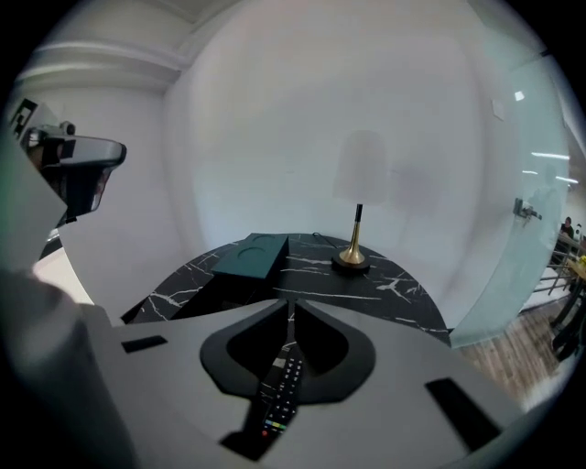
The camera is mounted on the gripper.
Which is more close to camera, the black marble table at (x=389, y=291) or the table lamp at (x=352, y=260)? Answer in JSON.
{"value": "black marble table"}
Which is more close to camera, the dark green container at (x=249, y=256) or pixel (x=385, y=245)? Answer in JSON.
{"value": "dark green container at (x=249, y=256)"}
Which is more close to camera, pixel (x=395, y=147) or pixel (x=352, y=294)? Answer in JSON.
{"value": "pixel (x=352, y=294)"}
